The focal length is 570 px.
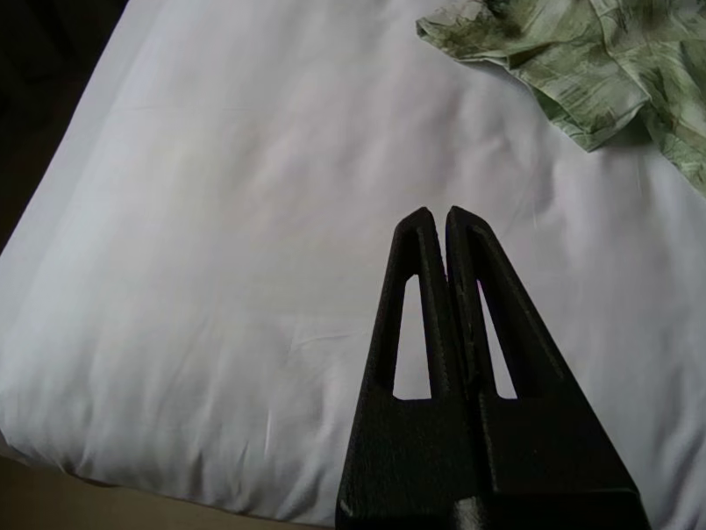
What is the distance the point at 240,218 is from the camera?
1.176 ft

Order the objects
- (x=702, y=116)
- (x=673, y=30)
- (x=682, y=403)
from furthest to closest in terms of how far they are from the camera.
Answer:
(x=673, y=30) → (x=702, y=116) → (x=682, y=403)

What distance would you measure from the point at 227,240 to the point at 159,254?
0.136ft

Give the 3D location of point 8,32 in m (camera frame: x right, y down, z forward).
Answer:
(-0.733, -0.494, 1.232)

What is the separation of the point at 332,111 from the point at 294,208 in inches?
3.30

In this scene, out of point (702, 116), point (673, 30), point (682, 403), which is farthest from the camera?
point (673, 30)

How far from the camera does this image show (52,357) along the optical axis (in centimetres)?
32.6

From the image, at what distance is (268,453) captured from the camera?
30.4 cm

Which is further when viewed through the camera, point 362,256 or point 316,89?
point 316,89

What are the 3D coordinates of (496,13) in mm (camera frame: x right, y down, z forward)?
(112, -197, 432)

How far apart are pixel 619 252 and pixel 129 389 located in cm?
28.8

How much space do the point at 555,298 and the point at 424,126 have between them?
0.484ft

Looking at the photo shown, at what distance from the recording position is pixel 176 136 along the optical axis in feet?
1.30

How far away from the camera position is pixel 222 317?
12.93 inches

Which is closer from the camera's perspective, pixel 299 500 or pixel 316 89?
pixel 299 500

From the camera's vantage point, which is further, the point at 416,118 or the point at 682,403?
the point at 416,118

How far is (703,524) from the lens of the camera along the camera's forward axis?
0.891ft

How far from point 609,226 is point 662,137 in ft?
0.25

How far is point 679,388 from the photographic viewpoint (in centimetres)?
28.5

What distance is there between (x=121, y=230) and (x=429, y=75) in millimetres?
234

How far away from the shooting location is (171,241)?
0.35m

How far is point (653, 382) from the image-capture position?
288 mm

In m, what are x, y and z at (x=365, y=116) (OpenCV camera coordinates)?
(0.008, -0.103, 0.391)
